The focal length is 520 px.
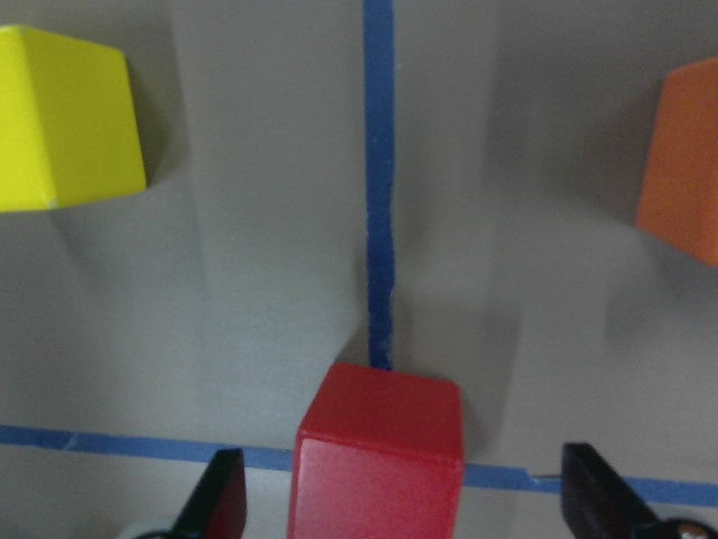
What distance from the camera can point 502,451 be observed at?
195 millimetres

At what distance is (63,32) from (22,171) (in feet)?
0.222

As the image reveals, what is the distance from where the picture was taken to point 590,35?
157mm

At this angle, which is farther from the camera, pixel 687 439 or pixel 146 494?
pixel 146 494

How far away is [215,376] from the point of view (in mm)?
208

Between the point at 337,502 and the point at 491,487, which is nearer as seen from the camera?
the point at 337,502

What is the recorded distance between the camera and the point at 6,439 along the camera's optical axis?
0.235 m

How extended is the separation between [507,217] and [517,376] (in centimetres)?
5.8

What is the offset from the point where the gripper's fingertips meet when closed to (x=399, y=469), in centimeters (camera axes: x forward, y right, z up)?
(-0.9, -0.1, 0.1)

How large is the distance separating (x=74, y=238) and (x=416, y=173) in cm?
13.6

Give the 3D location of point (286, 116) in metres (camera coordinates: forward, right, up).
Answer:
(0.178, -0.027, 0.051)

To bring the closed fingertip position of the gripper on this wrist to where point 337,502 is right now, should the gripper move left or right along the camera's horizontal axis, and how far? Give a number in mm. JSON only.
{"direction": "left", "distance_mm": 19}

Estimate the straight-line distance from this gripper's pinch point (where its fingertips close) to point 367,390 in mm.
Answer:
28

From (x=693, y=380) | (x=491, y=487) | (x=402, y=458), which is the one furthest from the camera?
(x=491, y=487)

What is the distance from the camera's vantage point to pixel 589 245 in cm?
17.2

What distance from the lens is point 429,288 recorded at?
0.605 ft

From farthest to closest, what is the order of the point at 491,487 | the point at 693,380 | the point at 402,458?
the point at 491,487
the point at 693,380
the point at 402,458

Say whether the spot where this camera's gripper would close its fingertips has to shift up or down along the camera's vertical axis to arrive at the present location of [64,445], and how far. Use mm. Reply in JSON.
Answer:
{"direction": "down", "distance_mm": 20}

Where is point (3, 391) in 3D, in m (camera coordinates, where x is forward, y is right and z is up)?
(0.229, -0.160, -0.056)

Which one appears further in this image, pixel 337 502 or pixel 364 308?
pixel 364 308

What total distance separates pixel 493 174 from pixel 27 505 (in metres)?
0.258

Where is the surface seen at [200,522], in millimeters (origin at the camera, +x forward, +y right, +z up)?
(110, -35, -55)

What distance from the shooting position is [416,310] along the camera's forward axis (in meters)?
0.187

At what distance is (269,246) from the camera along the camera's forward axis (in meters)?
0.191

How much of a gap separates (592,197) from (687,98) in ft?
0.130

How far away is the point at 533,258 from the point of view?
0.176 m

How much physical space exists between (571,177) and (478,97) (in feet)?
0.131
